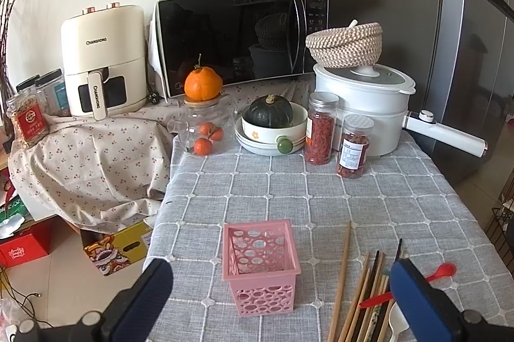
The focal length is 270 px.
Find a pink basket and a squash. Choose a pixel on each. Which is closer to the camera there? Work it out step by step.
Pink basket: at (252, 282), depth ≈ 25.2 cm
Squash: at (271, 110), depth ≈ 54.5 cm
Compare the depths: 25.2 < 54.5
Closer: pink basket
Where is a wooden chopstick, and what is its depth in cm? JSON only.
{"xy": [345, 255], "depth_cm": 37.1}
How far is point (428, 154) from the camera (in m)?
0.678
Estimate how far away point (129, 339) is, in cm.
6.7
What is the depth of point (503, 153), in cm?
125.7
